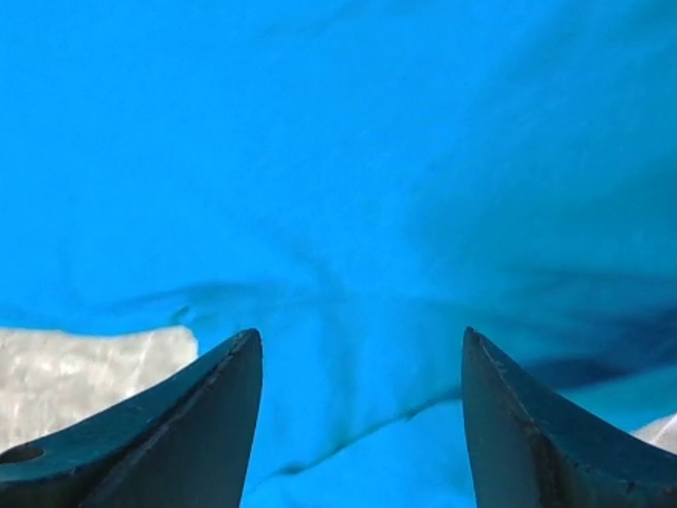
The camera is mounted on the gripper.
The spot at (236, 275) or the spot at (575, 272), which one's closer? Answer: the spot at (575, 272)
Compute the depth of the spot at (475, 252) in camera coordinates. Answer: 19.9 centimeters
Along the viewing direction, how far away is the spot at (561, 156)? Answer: 18.3 centimeters
